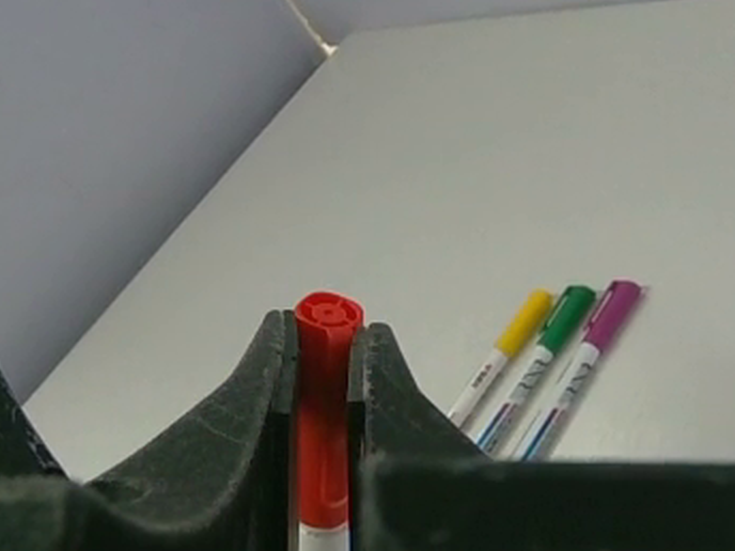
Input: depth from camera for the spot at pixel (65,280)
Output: ~78.1 cm
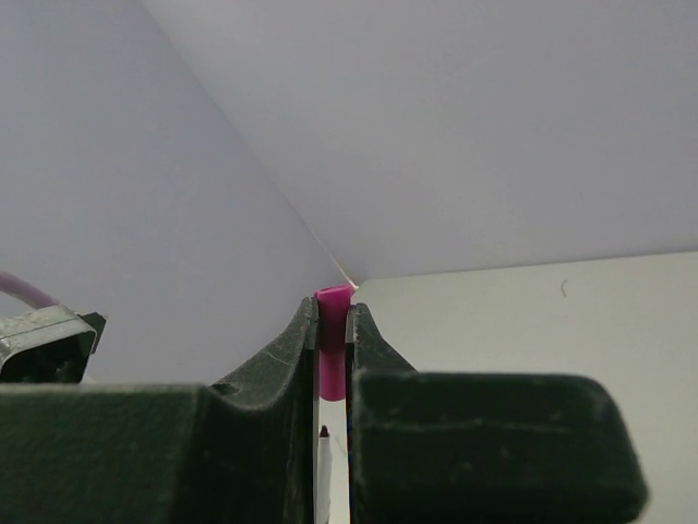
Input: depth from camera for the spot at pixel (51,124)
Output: ~68.8 cm
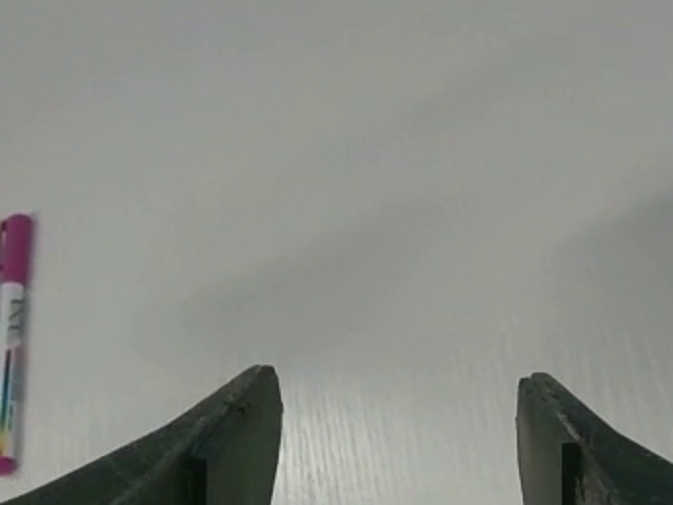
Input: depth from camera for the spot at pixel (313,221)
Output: ~35.0 cm
